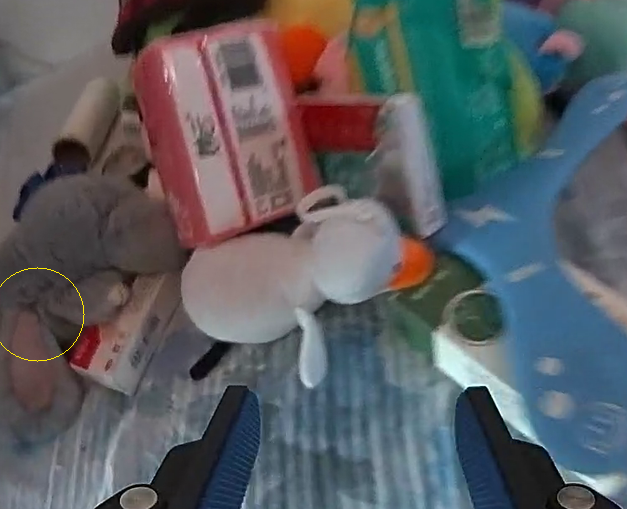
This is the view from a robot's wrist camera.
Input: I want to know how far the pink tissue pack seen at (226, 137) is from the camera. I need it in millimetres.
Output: approximately 268mm
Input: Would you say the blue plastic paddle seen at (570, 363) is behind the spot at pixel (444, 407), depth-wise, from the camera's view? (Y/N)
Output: N
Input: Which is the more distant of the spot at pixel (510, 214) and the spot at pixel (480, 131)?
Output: the spot at pixel (480, 131)
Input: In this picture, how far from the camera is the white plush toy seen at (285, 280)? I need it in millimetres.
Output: approximately 257mm
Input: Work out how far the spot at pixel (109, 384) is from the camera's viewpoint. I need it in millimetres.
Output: approximately 286mm
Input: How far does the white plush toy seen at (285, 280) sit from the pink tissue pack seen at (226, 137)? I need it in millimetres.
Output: approximately 82mm
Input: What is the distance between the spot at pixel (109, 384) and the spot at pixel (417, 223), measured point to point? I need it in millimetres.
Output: approximately 200mm
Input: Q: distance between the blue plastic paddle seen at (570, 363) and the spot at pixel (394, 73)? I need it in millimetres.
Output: approximately 174mm
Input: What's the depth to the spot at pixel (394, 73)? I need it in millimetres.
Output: approximately 264mm
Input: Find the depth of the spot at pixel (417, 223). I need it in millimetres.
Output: approximately 256mm
